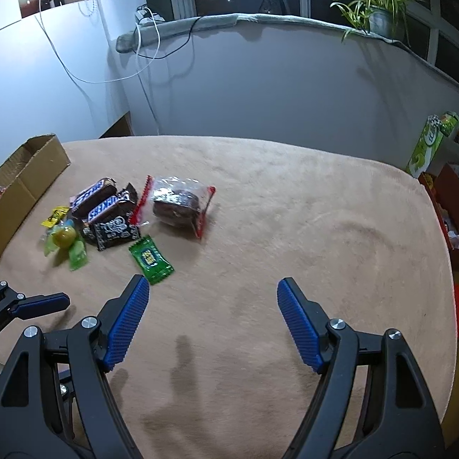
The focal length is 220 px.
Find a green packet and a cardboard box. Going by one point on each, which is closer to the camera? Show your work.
Green packet: at (155, 268), depth: about 18.1 cm
Cardboard box: at (31, 169), depth: about 24.3 cm
Comparison: 18.1 < 24.3
Closer: green packet
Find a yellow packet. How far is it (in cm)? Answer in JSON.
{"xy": [59, 212], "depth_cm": 23.7}
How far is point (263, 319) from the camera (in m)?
0.149
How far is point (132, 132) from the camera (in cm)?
83.4
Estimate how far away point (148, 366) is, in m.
0.133
